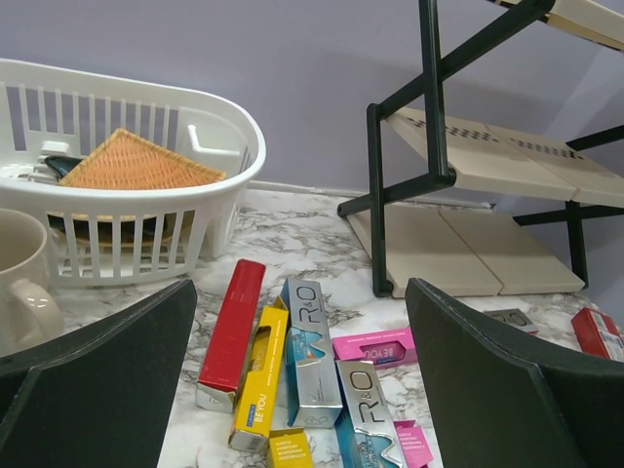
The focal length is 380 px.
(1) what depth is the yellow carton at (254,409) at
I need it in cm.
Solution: 37 cm
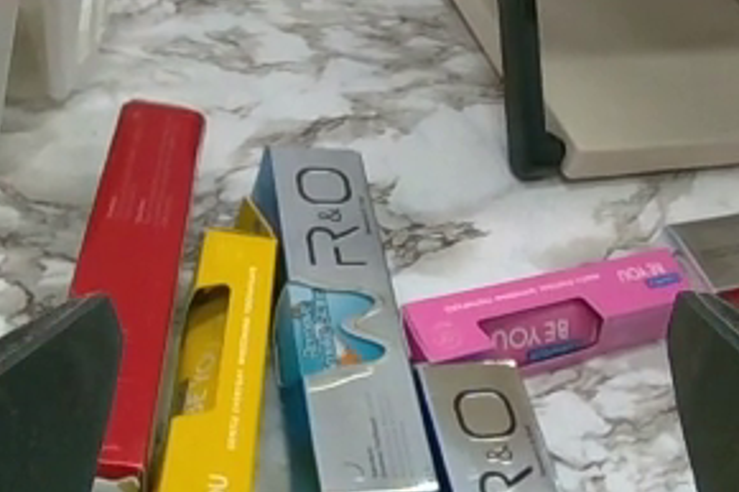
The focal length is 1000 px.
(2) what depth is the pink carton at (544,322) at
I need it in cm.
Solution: 47 cm
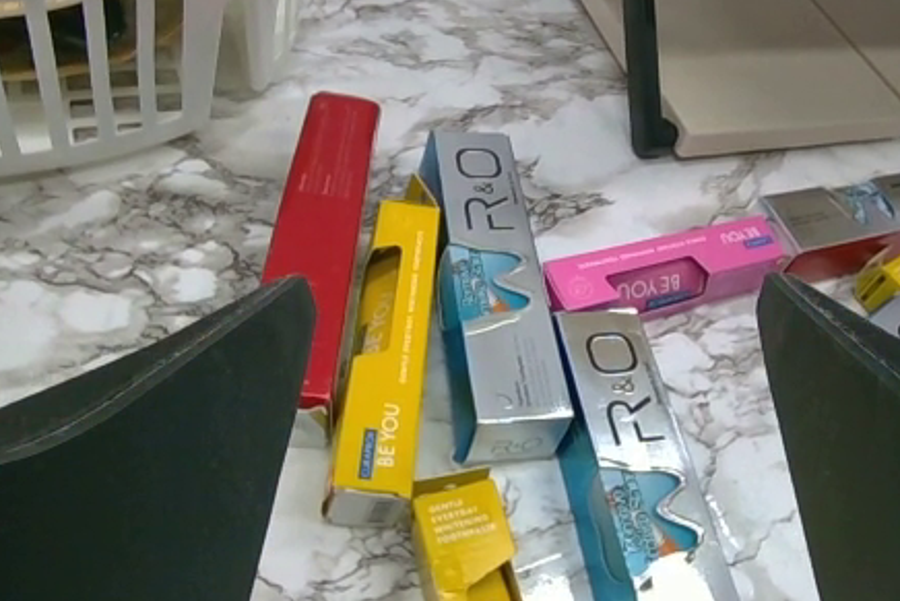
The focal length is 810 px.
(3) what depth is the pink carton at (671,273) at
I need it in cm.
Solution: 47 cm
